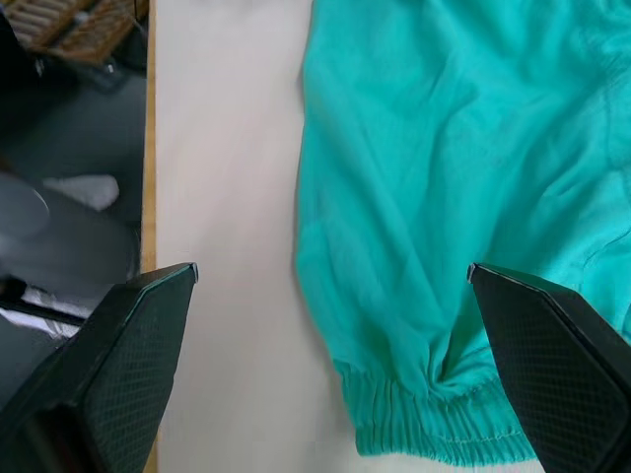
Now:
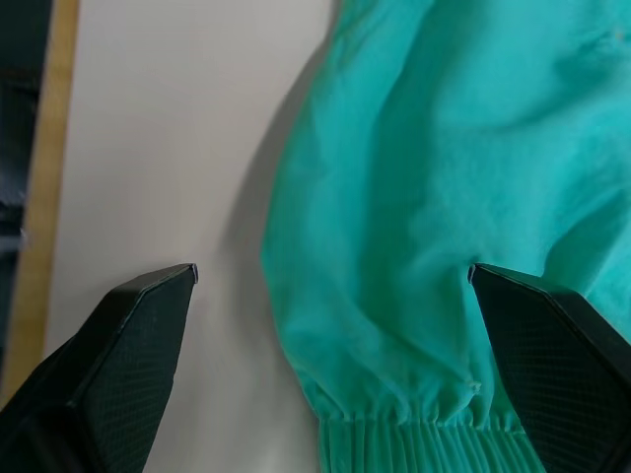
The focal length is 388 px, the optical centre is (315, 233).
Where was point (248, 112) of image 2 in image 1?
[268, 212]
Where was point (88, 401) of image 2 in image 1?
on the gripper
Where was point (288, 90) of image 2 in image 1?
[293, 188]
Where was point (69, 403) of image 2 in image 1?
on the gripper
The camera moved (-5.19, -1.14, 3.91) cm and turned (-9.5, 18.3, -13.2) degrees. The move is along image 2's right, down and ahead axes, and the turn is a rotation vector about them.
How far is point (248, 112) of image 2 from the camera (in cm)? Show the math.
Match in image 1: (268, 212)
Lens distortion: small
With the camera's turn undone = (268, 212) rotated by (9.5, -18.3, 13.2) degrees = (145, 114)
Disparity in x = 145 - 248 = -103 px
Pixels from centre = 145 - 315 = -170 px
Depth = (focal length * move right - pixels from centre * move ahead) / disparity = (388 * (-5.19) - (-170) * 3.91) / (-103) = (-2013.72 - (-664.7)) / (-103) = -1349.02 / (-103) = 13.1 cm
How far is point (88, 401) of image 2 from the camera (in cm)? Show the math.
Match in image 1: it moves with the camera, so can't triangulate
Estimated depth: about 5.7 cm
